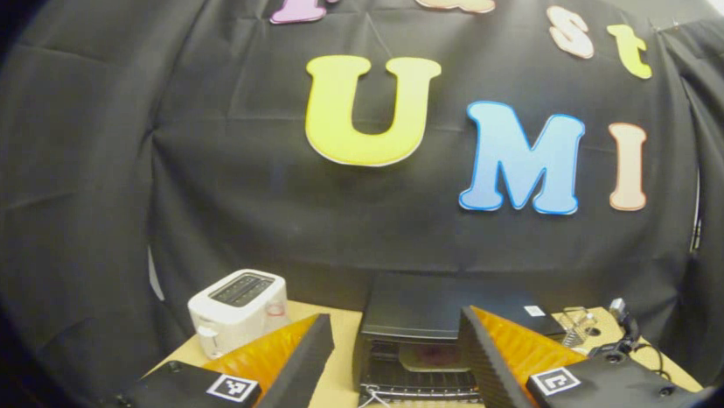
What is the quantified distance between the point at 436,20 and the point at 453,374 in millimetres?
1021

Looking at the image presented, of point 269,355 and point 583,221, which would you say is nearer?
point 269,355

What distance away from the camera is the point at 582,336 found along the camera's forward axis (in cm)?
45.9

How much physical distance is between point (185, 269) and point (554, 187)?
3.732ft

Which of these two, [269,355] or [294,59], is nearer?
[269,355]

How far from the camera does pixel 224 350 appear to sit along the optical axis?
409 millimetres

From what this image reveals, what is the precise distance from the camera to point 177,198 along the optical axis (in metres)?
0.721

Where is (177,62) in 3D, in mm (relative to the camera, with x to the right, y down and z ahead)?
(-639, -522, 676)

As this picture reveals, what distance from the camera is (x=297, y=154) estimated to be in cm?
70.4

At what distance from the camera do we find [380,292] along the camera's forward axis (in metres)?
0.510

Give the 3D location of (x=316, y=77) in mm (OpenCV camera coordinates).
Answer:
(-132, -386, 683)

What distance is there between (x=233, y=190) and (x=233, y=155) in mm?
109

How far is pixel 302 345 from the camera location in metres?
0.111

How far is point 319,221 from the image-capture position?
0.720m

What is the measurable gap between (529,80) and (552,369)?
2.743 feet

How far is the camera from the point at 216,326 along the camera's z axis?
401mm
